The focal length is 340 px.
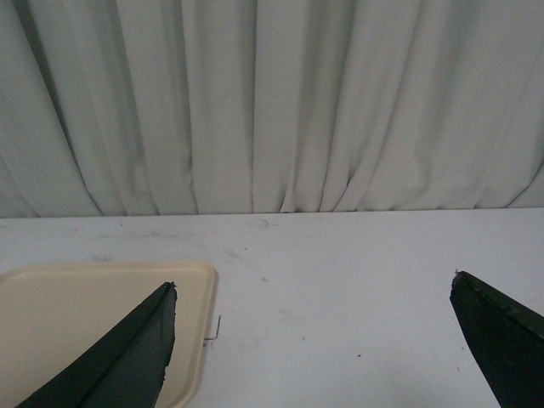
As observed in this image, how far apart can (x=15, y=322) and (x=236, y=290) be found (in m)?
0.28

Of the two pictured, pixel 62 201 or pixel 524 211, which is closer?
pixel 62 201

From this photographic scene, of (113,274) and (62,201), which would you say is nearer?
(113,274)

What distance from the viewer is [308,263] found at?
522mm

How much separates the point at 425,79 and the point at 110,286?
0.55 meters

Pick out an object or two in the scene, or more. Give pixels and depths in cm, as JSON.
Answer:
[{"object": "plate", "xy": [85, 315], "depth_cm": 42.8}]

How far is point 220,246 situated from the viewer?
557mm

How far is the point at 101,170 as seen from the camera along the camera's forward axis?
56.9 centimetres

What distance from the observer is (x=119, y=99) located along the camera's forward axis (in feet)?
1.63

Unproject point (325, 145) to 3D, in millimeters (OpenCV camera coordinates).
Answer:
(88, -104, 565)

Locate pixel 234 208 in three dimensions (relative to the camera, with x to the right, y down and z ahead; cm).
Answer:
(-7.2, 0.1, 63.5)

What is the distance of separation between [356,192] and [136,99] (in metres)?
0.39

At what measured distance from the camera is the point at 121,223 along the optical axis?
615mm

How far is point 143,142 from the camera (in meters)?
0.53

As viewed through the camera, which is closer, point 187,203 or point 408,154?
point 408,154

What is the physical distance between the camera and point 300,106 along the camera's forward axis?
515 mm

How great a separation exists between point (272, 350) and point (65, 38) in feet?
1.60

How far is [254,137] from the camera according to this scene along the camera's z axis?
539mm
